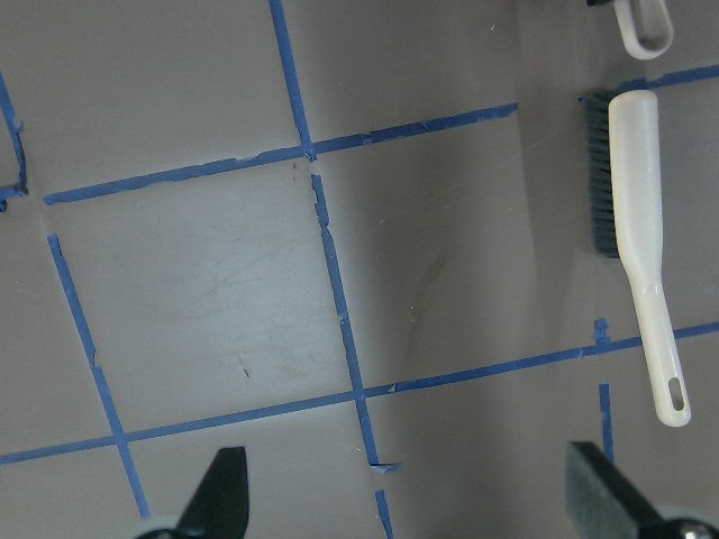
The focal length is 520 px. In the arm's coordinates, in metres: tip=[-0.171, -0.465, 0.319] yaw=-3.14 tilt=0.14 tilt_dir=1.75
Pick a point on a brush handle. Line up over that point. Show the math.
Brush handle: at (633, 109)
Spot straight below the gripper: (366, 247)
Error right in the picture ≈ 0.208 m
Error up in the picture ≈ 0.118 m
Picture right, in the arm's axes = (cos(yaw), sin(yaw)) = (cos(-3.14), sin(-3.14)) = (-1.000, -0.002)
Picture up, in the arm's axes = (-sin(yaw), cos(yaw)) = (0.002, -1.000)
Move = error right · picture right + error up · picture up = 0.208 · (-1.000, -0.002) + 0.118 · (0.002, -1.000) = (-0.208, -0.118) m
New position = tip + move = (-0.171, -0.465) + (-0.208, -0.118) = (-0.379, -0.583) m
Length of the move = √((-0.208)² + (-0.118)²) = 0.239 m
Lined up before the move (within 0.02 m)? 0.239 ≥ 0.02, so no
